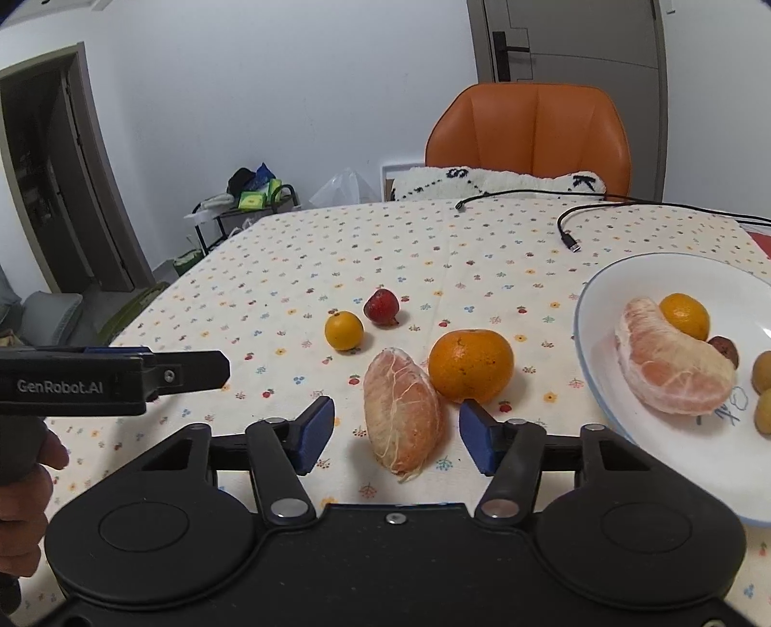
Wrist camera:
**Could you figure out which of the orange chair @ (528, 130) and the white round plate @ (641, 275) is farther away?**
orange chair

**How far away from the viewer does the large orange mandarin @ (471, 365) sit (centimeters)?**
16

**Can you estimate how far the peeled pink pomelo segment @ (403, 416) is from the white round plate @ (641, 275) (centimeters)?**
18

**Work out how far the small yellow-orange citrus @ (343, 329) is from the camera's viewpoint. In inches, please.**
9

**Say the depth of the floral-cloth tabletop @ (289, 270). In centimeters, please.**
35

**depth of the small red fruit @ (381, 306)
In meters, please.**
0.24

